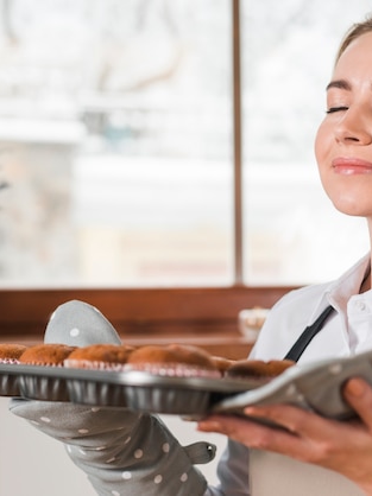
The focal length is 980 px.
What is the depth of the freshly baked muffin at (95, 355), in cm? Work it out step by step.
Opposite edges: (63, 364), (135, 349)
True size ≈ 6.2 cm
Apparent size = √((135 - 63)² + (364 - 349)²) = 74 px
Distance from the camera = focal length · true size / apparent size = 980 · 6.2 / 74 = 82.1 cm
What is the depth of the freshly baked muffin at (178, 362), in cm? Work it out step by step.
Opposite edges: (124, 365), (218, 368)
True size ≈ 7.7 cm
Apparent size = √((218 - 124)² + (368 - 365)²) = 94 px
Distance from the camera = focal length · true size / apparent size = 980 · 7.7 / 94 = 80.3 cm
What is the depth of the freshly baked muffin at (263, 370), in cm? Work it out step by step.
Opposite edges: (224, 373), (295, 363)
True size ≈ 6.2 cm
Apparent size = √((295 - 224)² + (373 - 363)²) = 72 px
Distance from the camera = focal length · true size / apparent size = 980 · 6.2 / 72 = 84.4 cm
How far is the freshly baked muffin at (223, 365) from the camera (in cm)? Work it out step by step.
Opposite edges: (211, 357), (235, 364)
True size ≈ 2.2 cm
Apparent size = √((235 - 211)² + (364 - 357)²) = 25 px
Distance from the camera = focal length · true size / apparent size = 980 · 2.2 / 25 = 86.2 cm
